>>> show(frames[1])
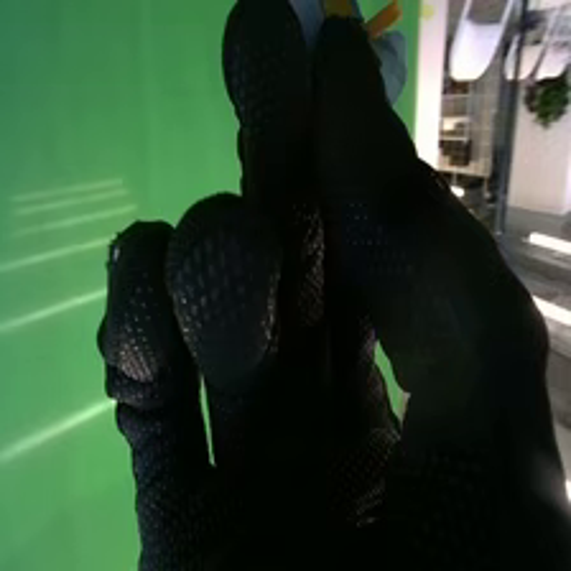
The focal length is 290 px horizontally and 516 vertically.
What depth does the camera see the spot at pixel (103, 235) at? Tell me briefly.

That's 62.5 cm.

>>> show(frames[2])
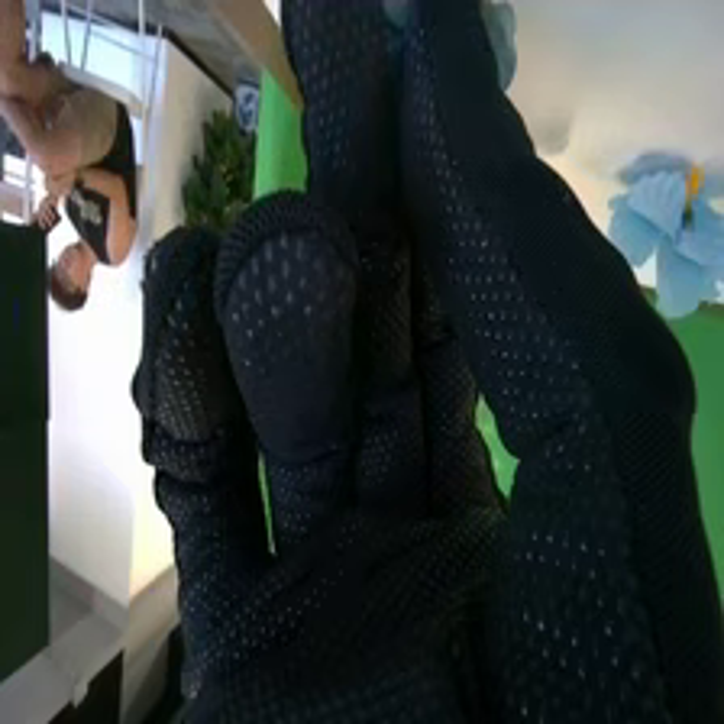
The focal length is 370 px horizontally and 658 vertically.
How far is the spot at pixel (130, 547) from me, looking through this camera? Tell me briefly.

Its depth is about 260.5 cm.

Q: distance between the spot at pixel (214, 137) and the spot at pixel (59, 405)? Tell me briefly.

About 156.4 cm.

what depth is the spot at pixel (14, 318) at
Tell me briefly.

About 47.3 cm from the camera.

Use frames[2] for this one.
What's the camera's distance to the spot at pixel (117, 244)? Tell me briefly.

That's 221.9 cm.

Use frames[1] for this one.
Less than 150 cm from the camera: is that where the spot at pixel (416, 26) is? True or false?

true

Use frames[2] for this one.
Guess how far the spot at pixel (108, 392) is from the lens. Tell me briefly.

256.0 cm from the camera.

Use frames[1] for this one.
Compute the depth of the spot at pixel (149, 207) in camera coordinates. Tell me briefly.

Depth: 66.7 cm.

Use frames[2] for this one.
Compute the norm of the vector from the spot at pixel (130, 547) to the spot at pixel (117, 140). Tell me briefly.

Looks like 158.0 cm.

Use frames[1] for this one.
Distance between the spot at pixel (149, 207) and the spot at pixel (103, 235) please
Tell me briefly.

That's roughly 10.0 cm.

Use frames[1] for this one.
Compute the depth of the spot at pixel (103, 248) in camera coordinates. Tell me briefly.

62.8 cm, roughly.

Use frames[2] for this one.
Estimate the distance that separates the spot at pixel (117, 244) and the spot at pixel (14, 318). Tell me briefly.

Best guess: 207.5 cm.

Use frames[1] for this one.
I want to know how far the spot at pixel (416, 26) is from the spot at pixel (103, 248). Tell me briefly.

It comes to 102.0 cm.

